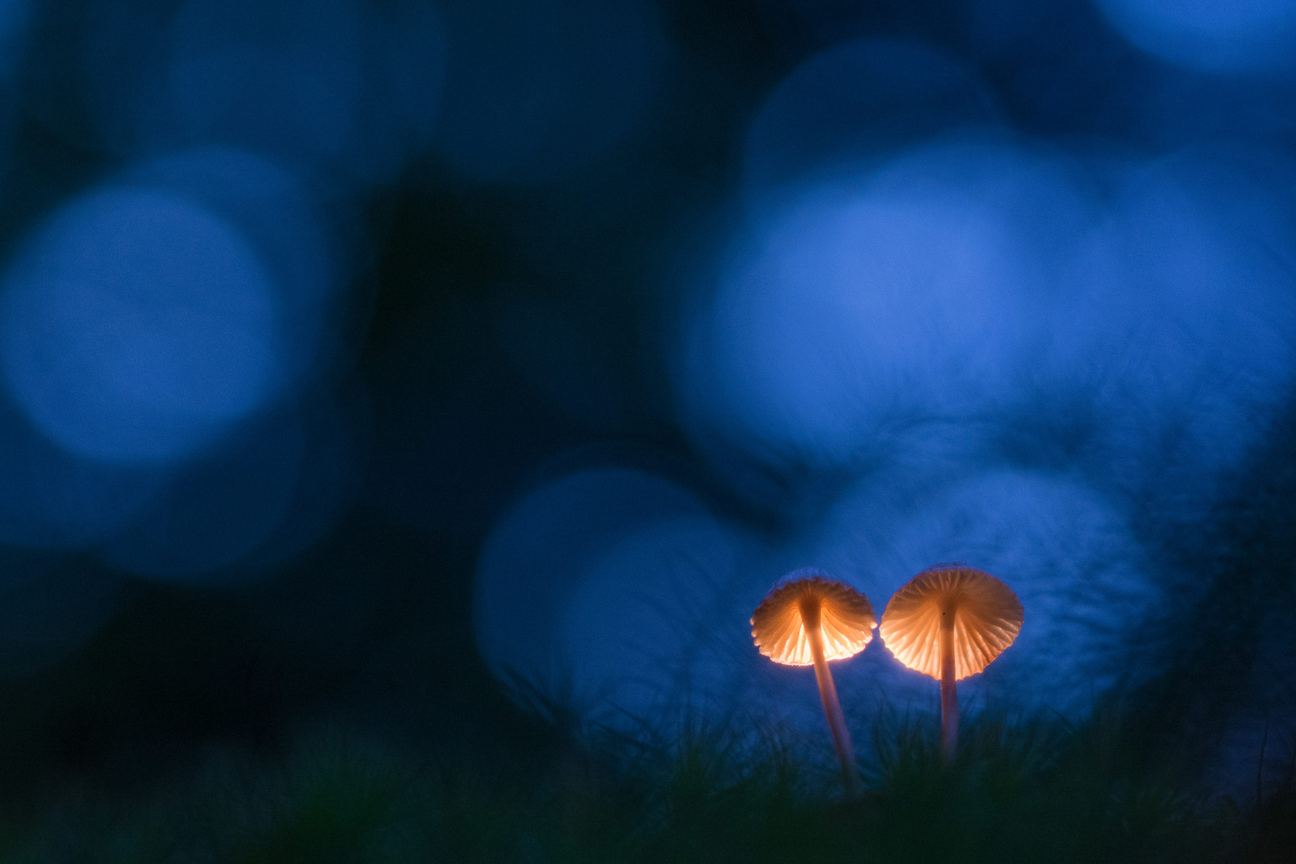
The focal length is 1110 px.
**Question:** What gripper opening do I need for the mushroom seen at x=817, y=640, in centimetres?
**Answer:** 1.2 centimetres

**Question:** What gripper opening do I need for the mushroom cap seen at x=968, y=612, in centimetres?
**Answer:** 1.5 centimetres

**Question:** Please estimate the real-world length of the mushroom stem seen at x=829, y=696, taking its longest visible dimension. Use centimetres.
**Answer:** 2.1 centimetres

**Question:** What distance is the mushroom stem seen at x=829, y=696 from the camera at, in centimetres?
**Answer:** 11.4 centimetres

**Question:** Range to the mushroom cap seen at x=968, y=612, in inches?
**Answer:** 4.6 inches

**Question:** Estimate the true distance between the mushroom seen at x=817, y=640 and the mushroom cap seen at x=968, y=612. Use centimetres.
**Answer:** 1.7 centimetres

